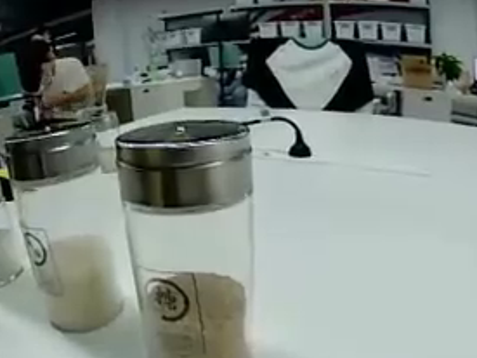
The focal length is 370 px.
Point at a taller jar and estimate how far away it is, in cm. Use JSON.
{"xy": [191, 254], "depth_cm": 13.6}
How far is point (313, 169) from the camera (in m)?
0.485
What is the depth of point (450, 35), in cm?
333.3
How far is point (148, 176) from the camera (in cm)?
12.6
